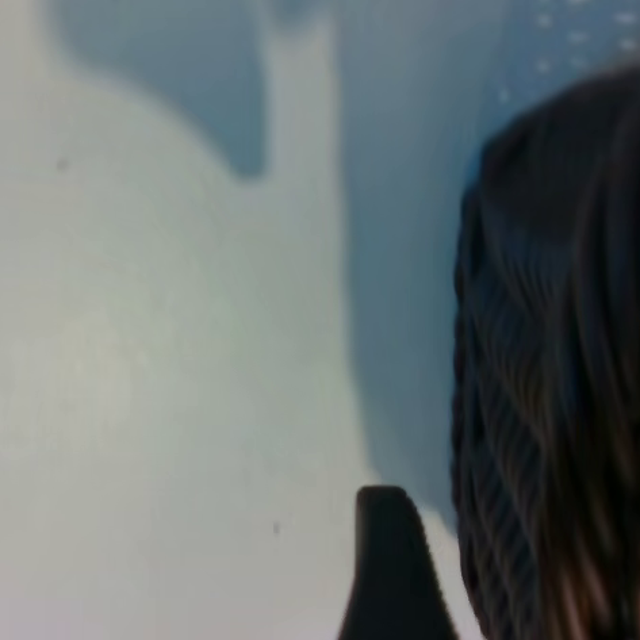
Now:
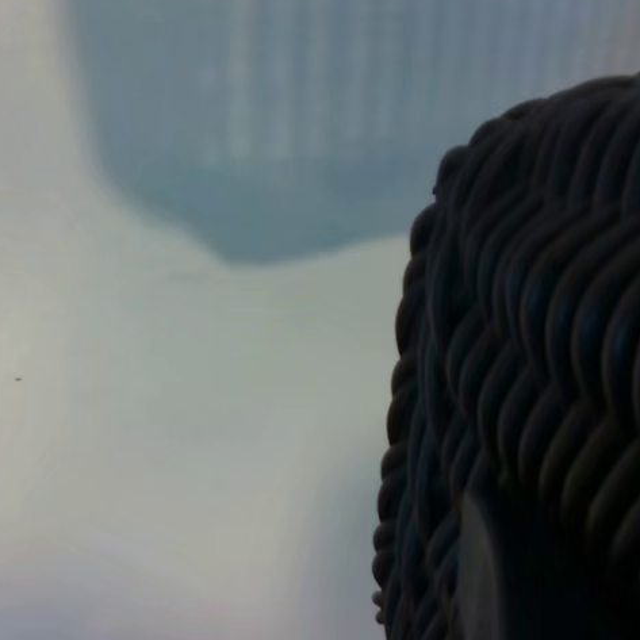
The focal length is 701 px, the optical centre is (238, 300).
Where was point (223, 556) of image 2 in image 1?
out of view
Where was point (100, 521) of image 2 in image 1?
out of view
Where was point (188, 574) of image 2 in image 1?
out of view
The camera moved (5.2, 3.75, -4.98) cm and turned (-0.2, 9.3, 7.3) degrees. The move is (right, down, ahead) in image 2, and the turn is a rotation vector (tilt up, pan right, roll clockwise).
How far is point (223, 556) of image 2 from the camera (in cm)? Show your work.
Same point in image 1: out of view, so can't triangulate
Depth by eye ~ 33.3 cm
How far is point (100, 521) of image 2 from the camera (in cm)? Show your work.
Same point in image 1: out of view, so can't triangulate
Depth by eye ~ 29.5 cm
